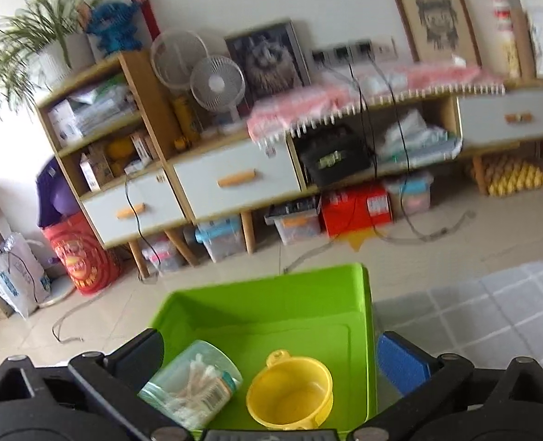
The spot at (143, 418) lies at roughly 6 centimeters from the camera.
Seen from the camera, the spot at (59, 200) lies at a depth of 113 centimeters.
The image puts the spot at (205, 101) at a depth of 110 centimeters.
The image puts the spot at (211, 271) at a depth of 119 centimeters.
